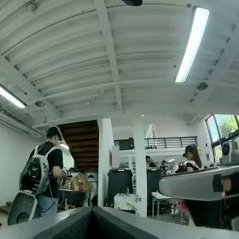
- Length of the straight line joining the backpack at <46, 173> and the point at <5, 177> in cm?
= 286
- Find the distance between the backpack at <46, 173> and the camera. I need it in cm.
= 97
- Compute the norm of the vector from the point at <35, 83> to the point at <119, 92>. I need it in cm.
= 171
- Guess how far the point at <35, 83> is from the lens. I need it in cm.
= 202
